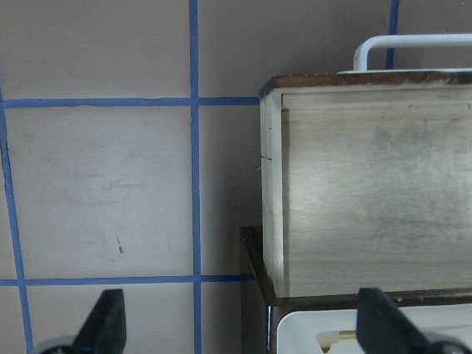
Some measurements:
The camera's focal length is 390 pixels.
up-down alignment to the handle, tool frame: 13.8 centimeters up
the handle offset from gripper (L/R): 20.2 centimeters right
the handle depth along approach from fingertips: 23.1 centimeters
